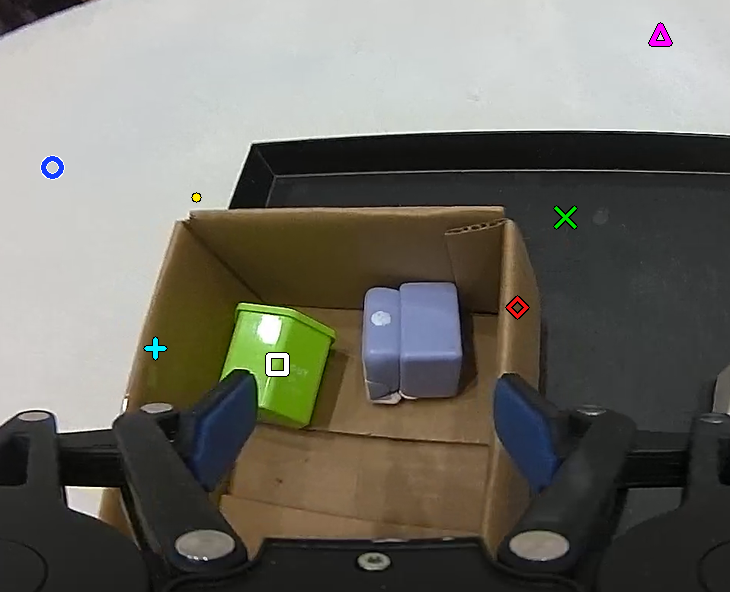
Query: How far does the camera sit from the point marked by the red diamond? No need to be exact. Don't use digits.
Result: Twenty centimetres
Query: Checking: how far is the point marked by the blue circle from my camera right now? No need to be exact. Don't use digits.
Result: Forty-five centimetres
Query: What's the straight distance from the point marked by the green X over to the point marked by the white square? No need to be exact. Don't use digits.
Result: Seventeen centimetres
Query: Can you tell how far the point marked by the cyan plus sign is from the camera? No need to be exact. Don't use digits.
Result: Twenty-four centimetres
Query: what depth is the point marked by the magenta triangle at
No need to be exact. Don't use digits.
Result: Thirty-three centimetres
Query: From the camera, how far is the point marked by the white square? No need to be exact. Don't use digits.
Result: Twenty-five centimetres
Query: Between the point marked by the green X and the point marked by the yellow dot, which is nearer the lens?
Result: The point marked by the green X
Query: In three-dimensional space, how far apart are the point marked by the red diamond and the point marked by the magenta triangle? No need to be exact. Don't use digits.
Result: Twenty-seven centimetres
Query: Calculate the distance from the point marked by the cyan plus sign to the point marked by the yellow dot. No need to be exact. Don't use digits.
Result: Seventeen centimetres
